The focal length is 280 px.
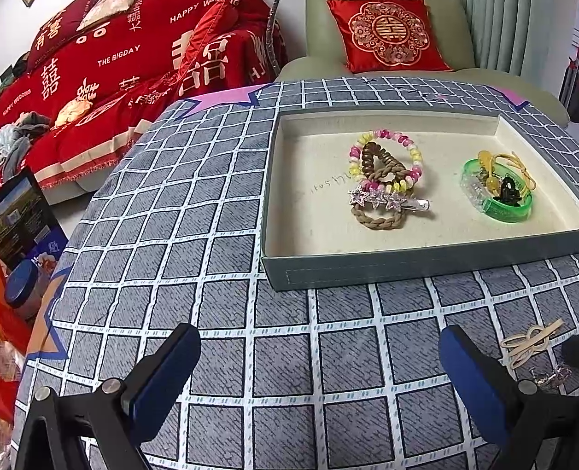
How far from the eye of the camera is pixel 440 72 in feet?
2.666

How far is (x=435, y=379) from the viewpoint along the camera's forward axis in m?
0.127

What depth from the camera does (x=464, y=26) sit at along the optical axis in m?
0.860

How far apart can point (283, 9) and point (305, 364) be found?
1.689 metres

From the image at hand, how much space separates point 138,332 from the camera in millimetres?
173

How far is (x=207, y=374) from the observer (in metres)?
0.149

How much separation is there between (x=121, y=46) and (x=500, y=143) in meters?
1.767

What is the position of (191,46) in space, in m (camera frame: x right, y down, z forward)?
(-0.395, -0.722, 0.871)

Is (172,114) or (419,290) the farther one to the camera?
(172,114)

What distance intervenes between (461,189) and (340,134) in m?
0.152

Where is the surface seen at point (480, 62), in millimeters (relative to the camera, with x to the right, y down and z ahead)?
(884, -851, 946)

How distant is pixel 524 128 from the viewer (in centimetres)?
31.7

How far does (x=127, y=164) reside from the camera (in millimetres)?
327

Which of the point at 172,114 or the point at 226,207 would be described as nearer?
the point at 226,207

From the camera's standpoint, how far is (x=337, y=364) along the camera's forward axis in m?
0.145

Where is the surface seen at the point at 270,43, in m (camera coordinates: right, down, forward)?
(-0.075, -0.606, 0.755)

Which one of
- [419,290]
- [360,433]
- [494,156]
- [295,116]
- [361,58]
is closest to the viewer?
[360,433]

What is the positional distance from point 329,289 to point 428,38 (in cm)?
112.5

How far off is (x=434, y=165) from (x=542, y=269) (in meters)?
0.146

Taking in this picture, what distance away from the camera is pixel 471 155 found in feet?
0.855

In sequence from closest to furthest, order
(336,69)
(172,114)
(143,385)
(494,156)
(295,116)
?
(143,385), (494,156), (295,116), (172,114), (336,69)

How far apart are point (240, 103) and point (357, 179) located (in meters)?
0.306

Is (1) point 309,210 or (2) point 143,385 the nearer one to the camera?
(2) point 143,385
